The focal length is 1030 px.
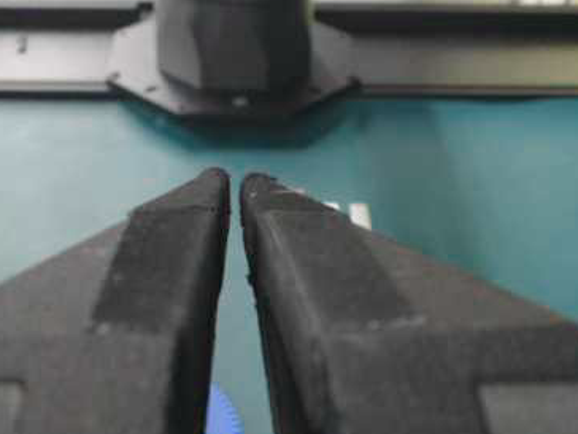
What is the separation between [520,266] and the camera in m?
0.647

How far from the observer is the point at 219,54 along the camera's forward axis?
2.538 feet

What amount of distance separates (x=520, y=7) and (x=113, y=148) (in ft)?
1.382

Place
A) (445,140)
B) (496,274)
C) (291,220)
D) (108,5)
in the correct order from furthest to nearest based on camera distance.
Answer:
(108,5) → (445,140) → (496,274) → (291,220)

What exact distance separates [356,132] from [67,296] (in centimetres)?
69.6

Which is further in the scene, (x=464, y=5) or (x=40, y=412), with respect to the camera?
(x=464, y=5)

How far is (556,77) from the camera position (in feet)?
2.872

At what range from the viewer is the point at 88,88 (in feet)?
2.737

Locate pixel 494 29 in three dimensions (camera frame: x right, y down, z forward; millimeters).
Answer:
(190, -173, 957)

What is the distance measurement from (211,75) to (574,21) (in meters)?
0.373

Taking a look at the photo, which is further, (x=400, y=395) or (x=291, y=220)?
(x=291, y=220)

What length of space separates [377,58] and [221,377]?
433mm

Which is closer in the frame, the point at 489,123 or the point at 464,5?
the point at 489,123

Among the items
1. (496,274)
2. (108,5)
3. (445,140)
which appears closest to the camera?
(496,274)

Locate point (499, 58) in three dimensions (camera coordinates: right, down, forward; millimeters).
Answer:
(184, -139, 907)

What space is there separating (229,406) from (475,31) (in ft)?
1.827

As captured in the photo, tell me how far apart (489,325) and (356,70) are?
777 mm

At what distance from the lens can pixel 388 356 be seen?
3.55 inches

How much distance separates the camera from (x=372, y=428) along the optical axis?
0.081 metres

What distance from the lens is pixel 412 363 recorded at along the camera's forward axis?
8.8 cm

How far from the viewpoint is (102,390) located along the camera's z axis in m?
0.082

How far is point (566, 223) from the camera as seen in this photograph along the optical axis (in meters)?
0.690

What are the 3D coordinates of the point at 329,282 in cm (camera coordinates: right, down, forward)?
(0.4, 0.7, 10.6)
